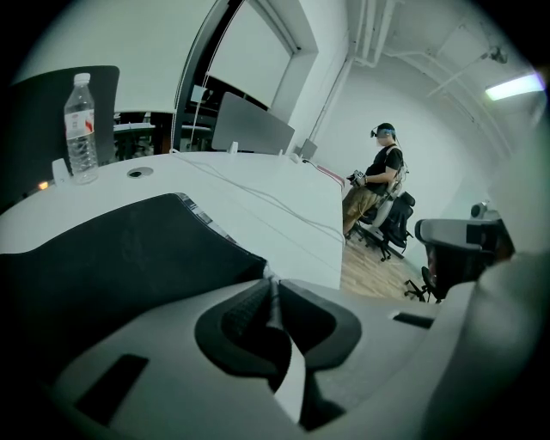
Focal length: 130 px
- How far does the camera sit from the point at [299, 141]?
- Approximately 60.8 inches
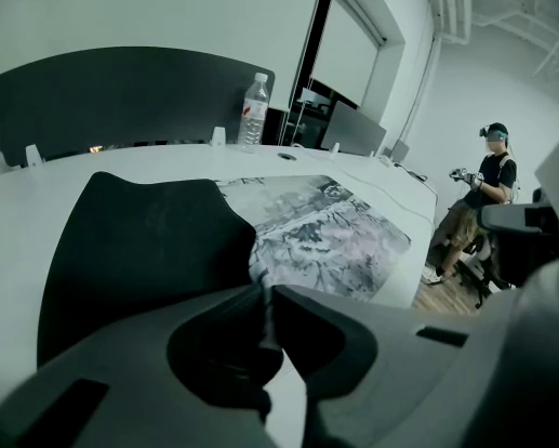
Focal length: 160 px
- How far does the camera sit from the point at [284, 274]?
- Approximately 7.2 inches
